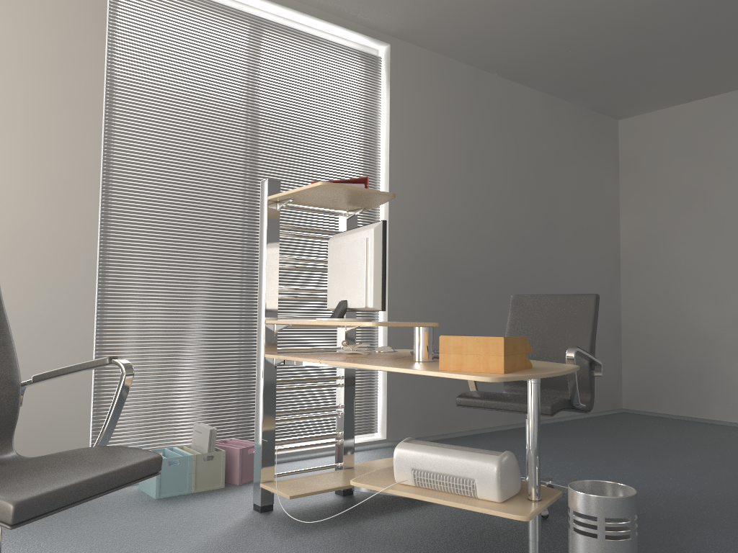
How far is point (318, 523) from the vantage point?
2814mm

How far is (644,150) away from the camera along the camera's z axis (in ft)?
21.0

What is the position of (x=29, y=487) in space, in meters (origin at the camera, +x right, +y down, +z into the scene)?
(-0.71, 0.44, 1.33)

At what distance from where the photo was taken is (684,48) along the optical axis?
4878 mm

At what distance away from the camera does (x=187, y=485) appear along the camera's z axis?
3257 millimetres

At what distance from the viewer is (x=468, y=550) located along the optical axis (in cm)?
250

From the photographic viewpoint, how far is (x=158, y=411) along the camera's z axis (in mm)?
3606

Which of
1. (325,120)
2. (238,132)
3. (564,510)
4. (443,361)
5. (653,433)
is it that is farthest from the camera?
(653,433)

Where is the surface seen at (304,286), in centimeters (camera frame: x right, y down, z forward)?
(-43, 6, 424)

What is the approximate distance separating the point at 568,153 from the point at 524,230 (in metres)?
1.05

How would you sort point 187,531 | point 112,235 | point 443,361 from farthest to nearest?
point 112,235
point 187,531
point 443,361

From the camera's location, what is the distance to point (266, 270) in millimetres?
3022

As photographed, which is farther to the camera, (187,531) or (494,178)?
(494,178)

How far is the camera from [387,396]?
4552mm

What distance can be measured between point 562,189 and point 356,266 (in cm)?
382

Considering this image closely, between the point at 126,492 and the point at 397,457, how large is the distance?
1658mm

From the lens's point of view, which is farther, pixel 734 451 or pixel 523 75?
pixel 523 75

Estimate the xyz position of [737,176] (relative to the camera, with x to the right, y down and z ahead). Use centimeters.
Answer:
(329, -89, 570)

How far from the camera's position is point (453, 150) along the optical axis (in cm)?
509

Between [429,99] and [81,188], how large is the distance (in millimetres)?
2700

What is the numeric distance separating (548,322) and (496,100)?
2693 mm

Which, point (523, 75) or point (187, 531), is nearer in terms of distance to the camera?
point (187, 531)

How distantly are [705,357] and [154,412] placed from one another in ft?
15.8
